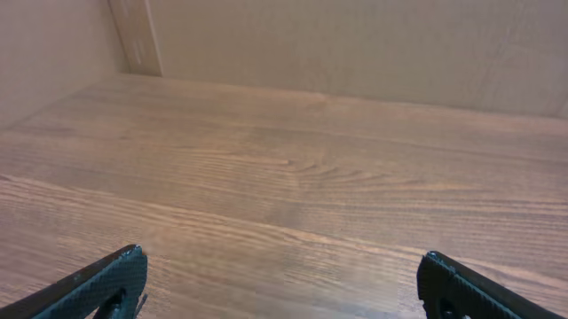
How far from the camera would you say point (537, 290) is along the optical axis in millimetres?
258

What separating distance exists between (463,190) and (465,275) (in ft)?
1.13

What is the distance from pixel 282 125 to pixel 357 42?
0.22m

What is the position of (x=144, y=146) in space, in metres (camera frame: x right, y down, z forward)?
(-0.214, -0.021, 0.436)

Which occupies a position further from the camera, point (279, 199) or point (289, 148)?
point (289, 148)

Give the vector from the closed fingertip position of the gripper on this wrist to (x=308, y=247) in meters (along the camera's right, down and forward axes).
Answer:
(0.025, 0.055, 0.197)

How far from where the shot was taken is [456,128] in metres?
0.50

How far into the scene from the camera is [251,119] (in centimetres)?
51.3

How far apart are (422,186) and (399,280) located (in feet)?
0.49

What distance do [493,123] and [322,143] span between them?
32.5cm

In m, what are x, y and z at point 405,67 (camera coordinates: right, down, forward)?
(0.230, -0.178, 0.549)

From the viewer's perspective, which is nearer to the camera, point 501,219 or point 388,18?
point 501,219

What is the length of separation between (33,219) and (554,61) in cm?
80.0

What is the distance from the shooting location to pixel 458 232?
1.018ft

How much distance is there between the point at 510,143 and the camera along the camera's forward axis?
0.46m

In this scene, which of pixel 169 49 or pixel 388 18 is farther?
pixel 169 49

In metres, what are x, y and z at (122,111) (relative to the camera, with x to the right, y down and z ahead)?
(-0.301, -0.092, 0.532)

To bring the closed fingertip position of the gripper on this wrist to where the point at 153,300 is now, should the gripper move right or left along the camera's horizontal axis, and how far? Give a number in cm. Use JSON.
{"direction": "left", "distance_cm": 11.2}

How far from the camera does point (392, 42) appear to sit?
1.732 feet

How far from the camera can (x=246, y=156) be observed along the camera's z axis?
420mm

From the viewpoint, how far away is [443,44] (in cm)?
51.4

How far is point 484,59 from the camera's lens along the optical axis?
513 millimetres

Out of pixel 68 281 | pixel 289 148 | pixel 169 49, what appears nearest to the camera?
pixel 68 281

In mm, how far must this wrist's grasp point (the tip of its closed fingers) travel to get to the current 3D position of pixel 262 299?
176

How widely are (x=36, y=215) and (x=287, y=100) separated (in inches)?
16.75

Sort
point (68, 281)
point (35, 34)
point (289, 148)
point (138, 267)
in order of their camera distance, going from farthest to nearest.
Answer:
point (35, 34), point (289, 148), point (138, 267), point (68, 281)

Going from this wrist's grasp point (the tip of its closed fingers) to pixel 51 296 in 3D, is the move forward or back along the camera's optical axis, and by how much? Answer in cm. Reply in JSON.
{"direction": "back", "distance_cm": 3.5}
